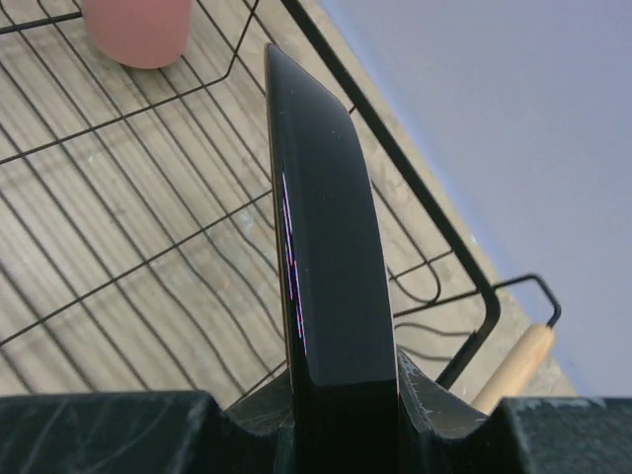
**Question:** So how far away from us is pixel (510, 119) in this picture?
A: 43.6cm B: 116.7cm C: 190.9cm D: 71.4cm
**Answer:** A

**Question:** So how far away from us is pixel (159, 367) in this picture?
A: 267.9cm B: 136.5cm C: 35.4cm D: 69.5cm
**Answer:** C

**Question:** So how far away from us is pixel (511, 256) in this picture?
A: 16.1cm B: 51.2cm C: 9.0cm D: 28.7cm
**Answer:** B

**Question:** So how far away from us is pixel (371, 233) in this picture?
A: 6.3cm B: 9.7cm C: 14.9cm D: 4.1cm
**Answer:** B

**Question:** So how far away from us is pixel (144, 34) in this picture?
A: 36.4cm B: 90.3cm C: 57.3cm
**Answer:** A

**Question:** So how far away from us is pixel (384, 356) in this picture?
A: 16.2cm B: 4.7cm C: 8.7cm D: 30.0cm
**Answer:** C

